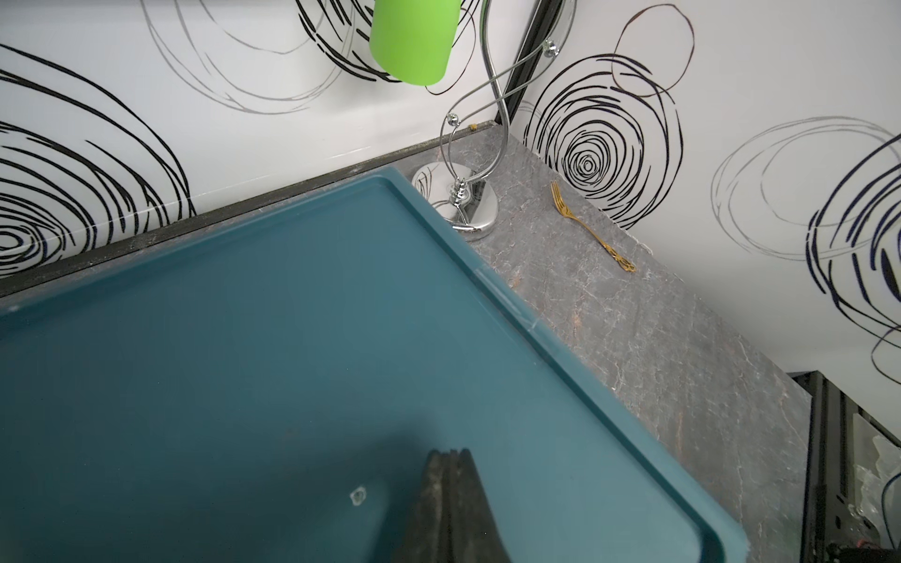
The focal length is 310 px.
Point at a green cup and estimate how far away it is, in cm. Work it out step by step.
Location: (414, 26)
Endpoints: (371, 33), (452, 44)
Span in pixels = √((452 − 371)² + (44 − 33)²) = 82 px
Actual span ≈ 7.9 cm
Distance = focal length × actual span / span in pixels = 310 × 7.9 / 82 = 29.9 cm
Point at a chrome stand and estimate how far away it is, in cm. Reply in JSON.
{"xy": [455, 188], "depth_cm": 48.1}
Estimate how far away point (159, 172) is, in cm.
33.8
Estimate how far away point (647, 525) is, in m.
0.10
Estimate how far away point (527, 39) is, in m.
0.60
